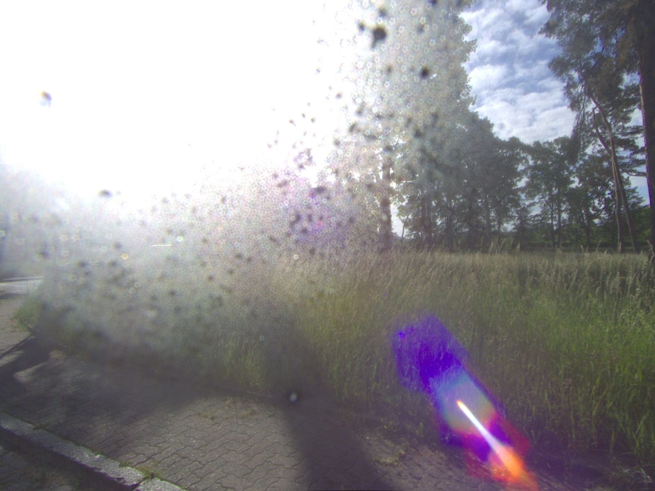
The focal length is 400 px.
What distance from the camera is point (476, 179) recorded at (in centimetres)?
4518

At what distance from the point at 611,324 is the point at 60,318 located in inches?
316

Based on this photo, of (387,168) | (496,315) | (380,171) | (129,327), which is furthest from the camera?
(380,171)

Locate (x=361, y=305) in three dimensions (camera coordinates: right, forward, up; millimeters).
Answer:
(394, 4566, -665)

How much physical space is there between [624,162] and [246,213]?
42.6 m

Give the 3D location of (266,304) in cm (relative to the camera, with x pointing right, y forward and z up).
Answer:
(-74, 495, -69)

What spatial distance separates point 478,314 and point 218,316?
323 cm

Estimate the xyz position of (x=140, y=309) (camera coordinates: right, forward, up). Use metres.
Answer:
(-2.85, 6.34, -0.95)

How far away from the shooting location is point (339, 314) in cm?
494

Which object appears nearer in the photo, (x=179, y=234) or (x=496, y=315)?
(x=496, y=315)

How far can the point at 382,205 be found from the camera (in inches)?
780

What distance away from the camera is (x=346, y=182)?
22.9 metres

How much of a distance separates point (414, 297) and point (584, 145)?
5141 mm

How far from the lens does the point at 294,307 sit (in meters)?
4.57

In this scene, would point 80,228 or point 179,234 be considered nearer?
point 179,234

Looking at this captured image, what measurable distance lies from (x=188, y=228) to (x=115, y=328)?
50.2 metres

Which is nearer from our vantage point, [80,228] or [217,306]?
[217,306]

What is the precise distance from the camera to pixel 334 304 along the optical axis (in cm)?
464

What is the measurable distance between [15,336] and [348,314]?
6283 mm

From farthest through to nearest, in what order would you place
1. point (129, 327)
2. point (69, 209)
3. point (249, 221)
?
point (69, 209) → point (249, 221) → point (129, 327)

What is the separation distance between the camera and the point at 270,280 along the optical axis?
5.90 m

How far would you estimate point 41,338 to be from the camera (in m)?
7.05

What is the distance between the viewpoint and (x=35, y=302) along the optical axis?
981 centimetres
